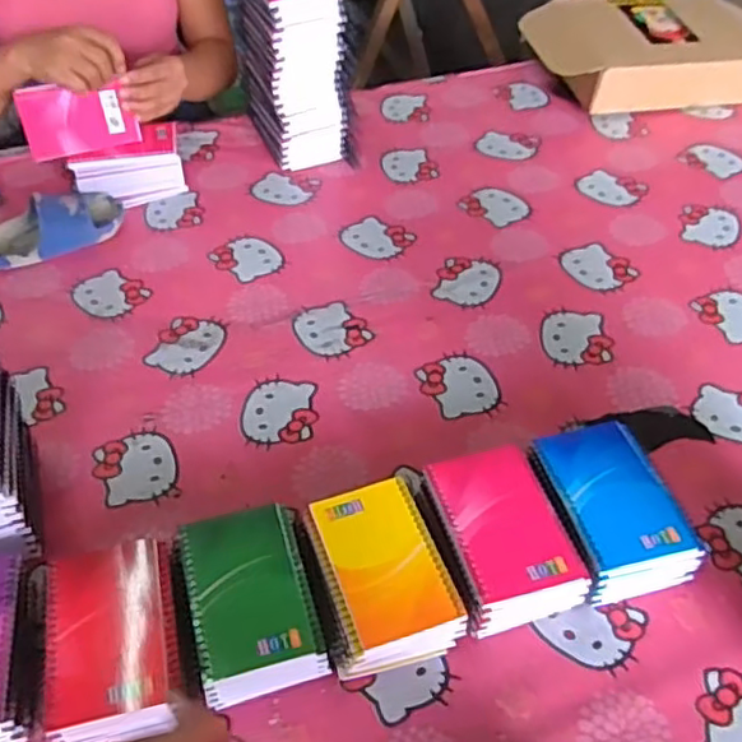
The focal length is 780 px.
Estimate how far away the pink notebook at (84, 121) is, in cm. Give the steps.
Endpoints: (24, 135), (134, 115)
True span ~ 13.9 cm
Span in the image = sqrt((134 - 24)**2 + (135 - 115)**2) = 112 px
Distance = focal length * true span / span in the image = 780 * 13.9 / 112 = 96.8 cm
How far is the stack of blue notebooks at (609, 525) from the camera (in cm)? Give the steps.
Endpoints: (589, 424), (653, 592)
True span ~ 15.0 cm
Span in the image = sqrt((653 - 589)**2 + (592 - 424)**2) = 180 px
Distance = focal length * true span / span in the image = 780 * 15.0 / 180 = 65.0 cm
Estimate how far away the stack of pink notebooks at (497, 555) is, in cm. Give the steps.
Endpoints: (484, 451), (536, 620)
True span ~ 14.4 cm
Span in the image = sqrt((536 - 484)**2 + (620 - 451)**2) = 177 px
Distance = focal length * true span / span in the image = 780 * 14.4 / 177 = 63.5 cm
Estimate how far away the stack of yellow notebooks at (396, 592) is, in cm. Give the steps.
Endpoints: (359, 487), (408, 665)
True span ~ 14.5 cm
Span in the image = sqrt((408 - 359)**2 + (665 - 487)**2) = 185 px
Distance = focal length * true span / span in the image = 780 * 14.5 / 185 = 61.1 cm
